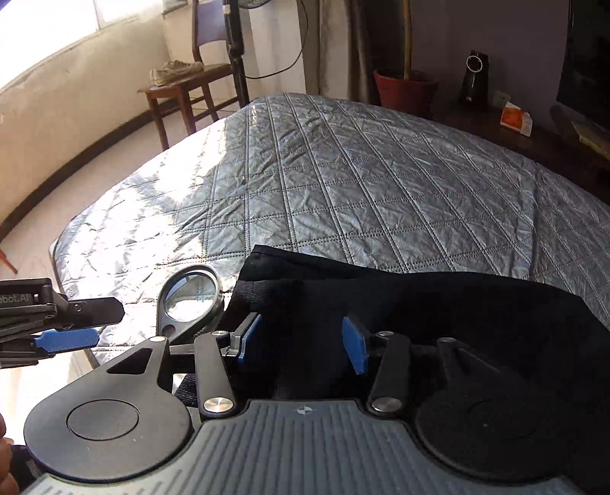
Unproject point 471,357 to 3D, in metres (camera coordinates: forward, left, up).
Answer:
(0.072, -0.051, -0.031)

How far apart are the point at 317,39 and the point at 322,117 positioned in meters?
0.742

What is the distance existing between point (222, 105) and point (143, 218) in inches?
45.72

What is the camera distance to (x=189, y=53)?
1509 millimetres

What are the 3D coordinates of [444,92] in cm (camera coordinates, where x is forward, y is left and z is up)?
(108.0, -67.3, 78.7)

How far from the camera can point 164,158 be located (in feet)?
1.619

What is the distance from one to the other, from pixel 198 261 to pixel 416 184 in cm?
29.6

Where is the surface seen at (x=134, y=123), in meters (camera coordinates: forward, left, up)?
(1.809, 1.364, 1.066)

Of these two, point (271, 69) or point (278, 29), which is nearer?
point (278, 29)

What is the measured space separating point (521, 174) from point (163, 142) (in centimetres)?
162.0

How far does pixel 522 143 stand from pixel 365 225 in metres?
0.875

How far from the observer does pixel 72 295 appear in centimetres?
28.4

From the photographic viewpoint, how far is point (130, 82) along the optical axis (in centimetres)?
158.7

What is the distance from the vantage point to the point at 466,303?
0.222 metres

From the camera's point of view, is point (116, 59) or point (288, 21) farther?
point (116, 59)

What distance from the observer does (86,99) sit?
138.6cm

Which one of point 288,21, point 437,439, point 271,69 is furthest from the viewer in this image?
point 271,69

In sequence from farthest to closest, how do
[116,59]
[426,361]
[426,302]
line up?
[116,59]
[426,302]
[426,361]

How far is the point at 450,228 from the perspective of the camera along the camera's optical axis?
30.4cm

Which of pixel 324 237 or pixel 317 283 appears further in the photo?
pixel 324 237

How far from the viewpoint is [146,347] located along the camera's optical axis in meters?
0.079

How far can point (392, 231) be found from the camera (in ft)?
1.013

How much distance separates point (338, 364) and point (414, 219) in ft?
0.676
